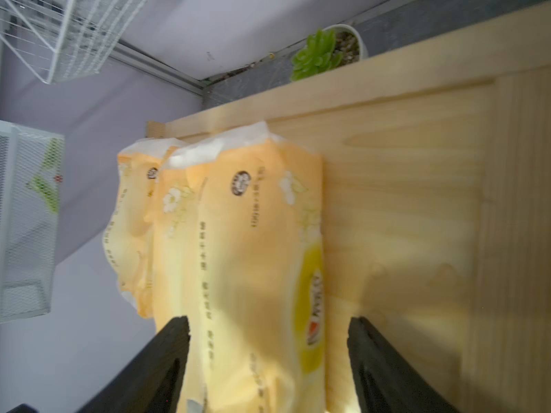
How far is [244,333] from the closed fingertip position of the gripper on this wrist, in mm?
11

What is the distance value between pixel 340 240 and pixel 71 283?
2.023 feet

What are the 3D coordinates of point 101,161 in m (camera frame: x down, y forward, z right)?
(-0.093, 0.497, -0.390)

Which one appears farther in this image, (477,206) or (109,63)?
(109,63)

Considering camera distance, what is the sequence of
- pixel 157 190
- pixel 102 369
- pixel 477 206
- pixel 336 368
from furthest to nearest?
pixel 102 369 → pixel 157 190 → pixel 336 368 → pixel 477 206

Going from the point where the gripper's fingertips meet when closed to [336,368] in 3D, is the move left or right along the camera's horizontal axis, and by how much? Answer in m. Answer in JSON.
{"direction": "right", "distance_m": 0.031}

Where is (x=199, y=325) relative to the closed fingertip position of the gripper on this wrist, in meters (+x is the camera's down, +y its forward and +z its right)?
(0.003, 0.011, -0.032)

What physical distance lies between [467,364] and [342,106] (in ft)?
0.333

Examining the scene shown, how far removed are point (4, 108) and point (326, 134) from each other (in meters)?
0.584

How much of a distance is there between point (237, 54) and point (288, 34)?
12.9 centimetres

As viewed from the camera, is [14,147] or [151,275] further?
[14,147]

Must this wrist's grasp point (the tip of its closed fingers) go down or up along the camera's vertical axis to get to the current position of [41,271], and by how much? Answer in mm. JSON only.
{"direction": "down", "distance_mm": 42}

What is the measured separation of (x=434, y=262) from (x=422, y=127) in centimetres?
4.7

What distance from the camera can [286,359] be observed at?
0.287ft

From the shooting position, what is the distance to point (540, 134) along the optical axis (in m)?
0.069

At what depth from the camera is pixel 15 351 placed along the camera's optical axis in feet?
1.405

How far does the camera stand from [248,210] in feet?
0.310

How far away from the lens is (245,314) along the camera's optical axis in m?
0.090

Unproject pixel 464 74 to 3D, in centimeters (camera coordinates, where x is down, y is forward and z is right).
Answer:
(-4.2, 8.1, 6.5)

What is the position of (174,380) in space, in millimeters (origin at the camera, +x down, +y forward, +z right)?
(62, 88, -39)

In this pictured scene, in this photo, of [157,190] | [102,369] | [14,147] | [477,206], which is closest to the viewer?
[477,206]

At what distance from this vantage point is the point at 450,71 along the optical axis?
0.084m

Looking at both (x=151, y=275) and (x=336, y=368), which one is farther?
(x=151, y=275)

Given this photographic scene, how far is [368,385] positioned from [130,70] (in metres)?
0.672

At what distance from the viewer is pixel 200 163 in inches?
4.87

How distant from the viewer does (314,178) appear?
0.106 meters

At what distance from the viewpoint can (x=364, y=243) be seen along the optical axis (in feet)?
0.335
